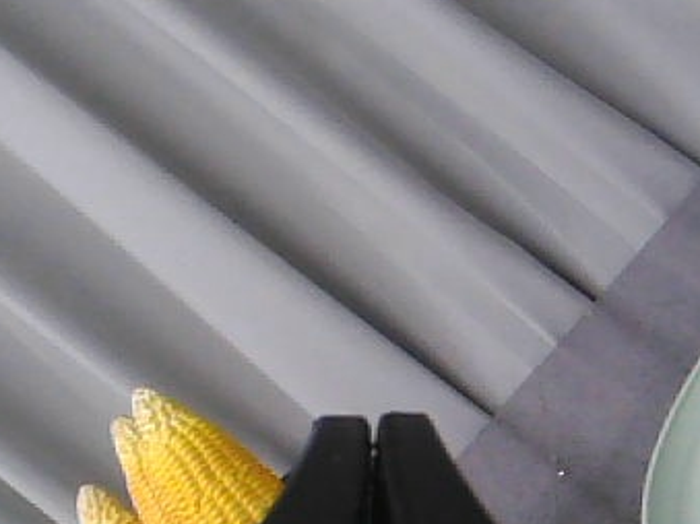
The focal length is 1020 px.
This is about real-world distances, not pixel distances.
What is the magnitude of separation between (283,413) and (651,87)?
393 millimetres

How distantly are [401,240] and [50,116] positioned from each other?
0.290m

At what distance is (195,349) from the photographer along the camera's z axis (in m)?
0.852

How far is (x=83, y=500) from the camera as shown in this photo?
0.558 m

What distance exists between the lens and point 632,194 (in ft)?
2.515

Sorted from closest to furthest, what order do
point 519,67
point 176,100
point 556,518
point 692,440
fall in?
point 692,440 → point 556,518 → point 519,67 → point 176,100

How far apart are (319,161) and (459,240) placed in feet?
0.414

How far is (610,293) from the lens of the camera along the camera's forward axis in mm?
769

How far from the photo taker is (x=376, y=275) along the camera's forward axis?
0.818 meters

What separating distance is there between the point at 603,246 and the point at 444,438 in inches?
7.86

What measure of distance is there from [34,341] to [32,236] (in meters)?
0.089

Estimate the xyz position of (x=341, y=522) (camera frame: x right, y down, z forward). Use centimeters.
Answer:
(-0.1, 2.3, 9.1)

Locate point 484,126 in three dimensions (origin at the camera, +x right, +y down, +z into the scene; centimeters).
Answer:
(10.4, -10.4, 78.4)

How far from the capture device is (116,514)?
0.543m

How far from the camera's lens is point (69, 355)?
0.848m

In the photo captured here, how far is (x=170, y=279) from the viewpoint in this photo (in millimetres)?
827

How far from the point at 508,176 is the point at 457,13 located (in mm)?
134

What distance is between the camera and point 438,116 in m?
0.786

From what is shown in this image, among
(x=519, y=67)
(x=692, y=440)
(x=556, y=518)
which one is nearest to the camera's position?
(x=692, y=440)

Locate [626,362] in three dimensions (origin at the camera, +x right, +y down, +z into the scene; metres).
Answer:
(0.173, 0.063, 0.637)

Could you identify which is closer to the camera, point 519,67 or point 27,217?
point 519,67

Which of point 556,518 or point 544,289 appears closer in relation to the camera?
point 556,518

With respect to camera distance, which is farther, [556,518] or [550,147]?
[550,147]
